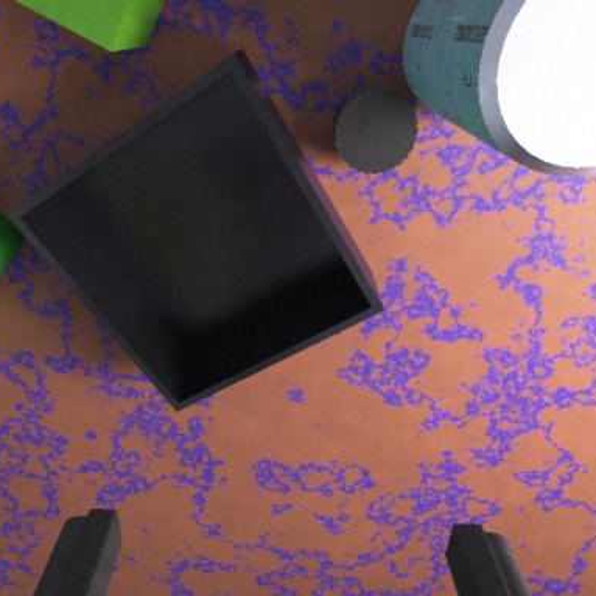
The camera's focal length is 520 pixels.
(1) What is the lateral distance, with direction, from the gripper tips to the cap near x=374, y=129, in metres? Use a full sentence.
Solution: Compared with the fingertips, the cap near x=374, y=129 sits off to the side by 0.043 metres to the right.
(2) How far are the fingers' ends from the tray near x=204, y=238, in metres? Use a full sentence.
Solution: The separation between the fingertips and the tray near x=204, y=238 measures 0.193 metres.
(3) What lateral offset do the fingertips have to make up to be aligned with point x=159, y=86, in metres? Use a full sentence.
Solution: The side offset from the fingertips to point x=159, y=86 works out to 0.064 metres to the left.
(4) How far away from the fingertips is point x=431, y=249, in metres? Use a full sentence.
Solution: Point x=431, y=249 lies roughly 0.207 metres from the fingertips.
